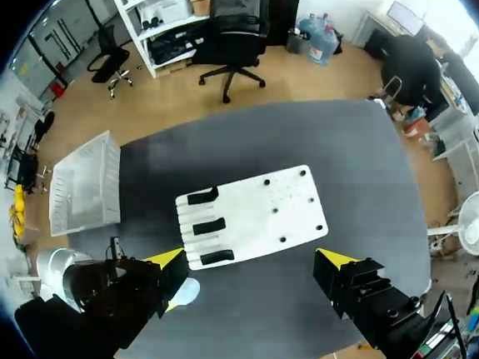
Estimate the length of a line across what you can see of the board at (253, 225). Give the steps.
True size ≈ 15.9 cm
Opposite edges: (242, 180), (261, 256)
Apparent size = √((261 − 242)² + (256 − 180)²) = 78 px
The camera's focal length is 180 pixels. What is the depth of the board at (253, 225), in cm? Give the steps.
Depth = focal length × true size ÷ apparent size = 180 × 15.9 ÷ 78 = 36.7 cm
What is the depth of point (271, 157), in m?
0.39
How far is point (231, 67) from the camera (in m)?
1.22
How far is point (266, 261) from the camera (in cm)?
33.3
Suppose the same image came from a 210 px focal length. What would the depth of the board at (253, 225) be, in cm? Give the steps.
Depth = focal length × true size ÷ apparent size = 210 × 15.9 ÷ 78 = 42.8 cm
